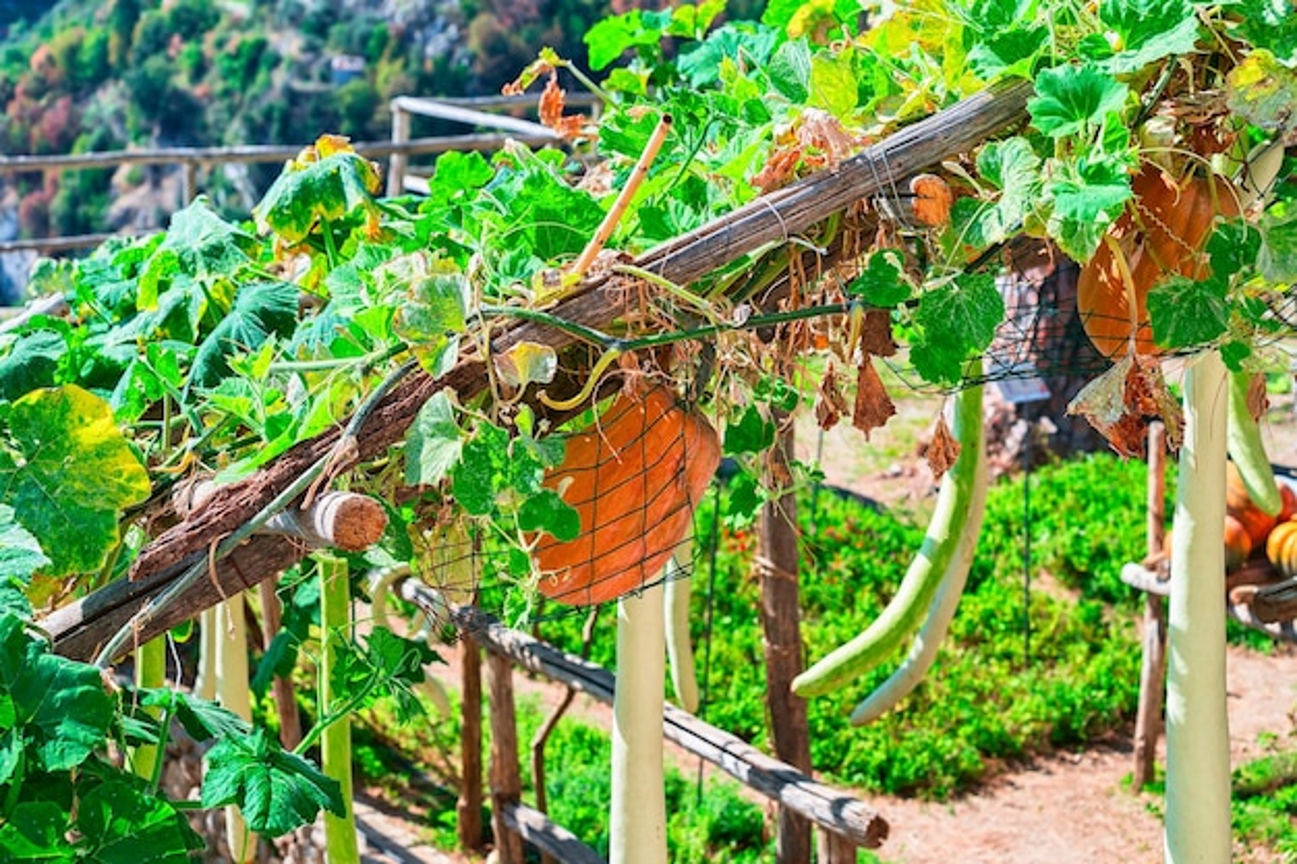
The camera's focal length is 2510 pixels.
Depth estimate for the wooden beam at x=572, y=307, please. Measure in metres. about 3.46 m
